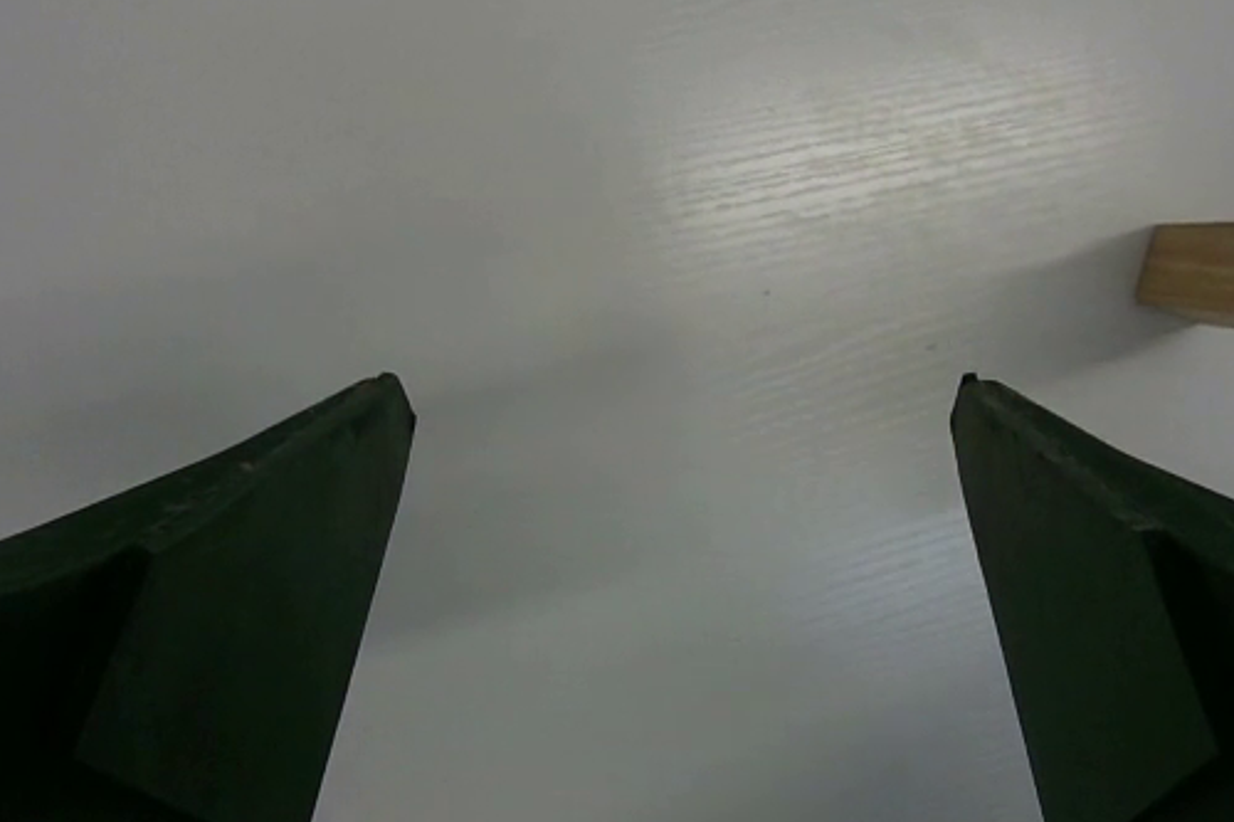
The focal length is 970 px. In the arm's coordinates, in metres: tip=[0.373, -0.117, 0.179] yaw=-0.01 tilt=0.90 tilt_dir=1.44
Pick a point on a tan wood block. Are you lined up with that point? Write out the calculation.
Tan wood block: pixel (1200, 270)
Where the gripper would land, going straight down: (620, 344)
Offset right in the picture ≈ 0.186 m
Offset up in the picture ≈ 0.022 m
Picture right, in the arm's axes = (cos(yaw), sin(yaw)) = (cos(-0.01), sin(-0.01)) = (1.000, -0.010)
Picture up, in the arm's axes = (-sin(yaw), cos(yaw)) = (0.010, 1.000)
Move = offset right × picture right + offset up × picture up = 0.186 × (1.000, -0.010) + 0.022 × (0.010, 1.000) = (0.186, 0.020) m
New position = tip + move = (0.373, -0.117) + (0.186, 0.020) = (0.559, -0.097) m
Distance to move = √(0.186² + 0.020²) = 0.187 m
Lined up (within 0.02 m)? 0.187 ≥ 0.02, so no
